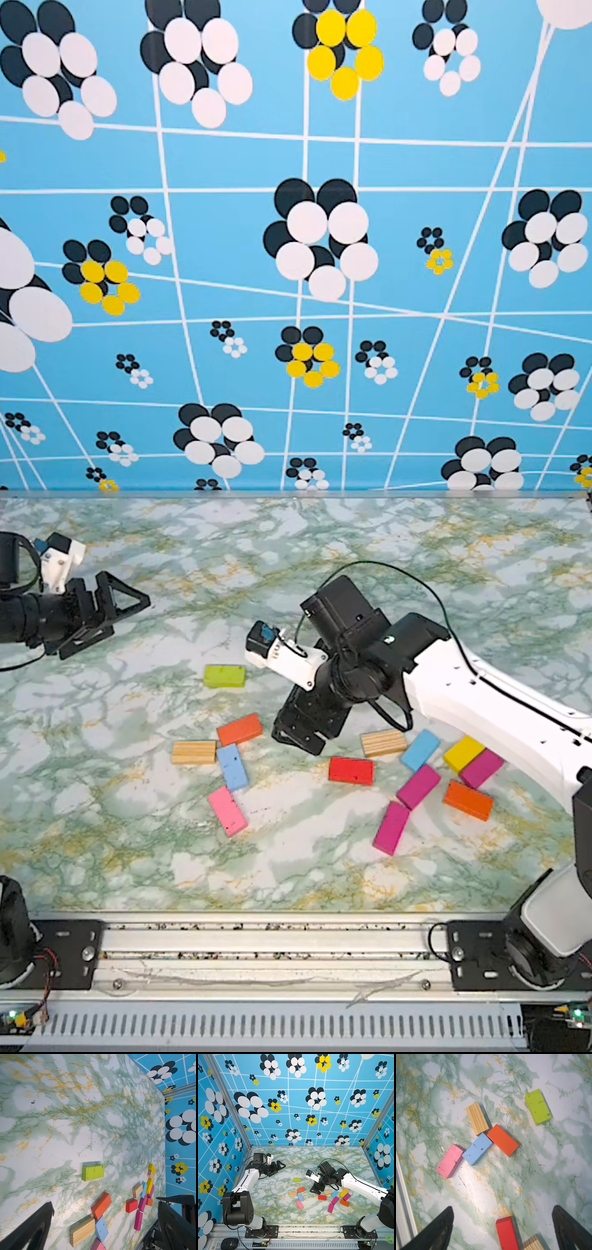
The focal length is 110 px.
What distance is point (410, 1119) from the camera at, in m?

Looks like 0.27 m.

what's the real distance point (410, 1119) to the red block at pixel (507, 1234)
Use m.

0.31 m or so.

Checking: how far is the red block at pixel (507, 1234) from my camera right now, in m?

Estimated at 0.20 m.

What is the depth value of point (507, 1131), in m?

I'd say 0.23 m.

Tell me how far into the scene point (410, 1197) sits, measured from the camera. Use m.

Roughly 0.25 m from the viewpoint.

What distance is point (407, 1081) from the camera at, in m?

About 0.28 m from the camera.

Camera distance of point (555, 1225), in m?

Depth: 0.09 m.

Say how far point (507, 1131) is from point (555, 1225). Use m.

It comes to 0.17 m.

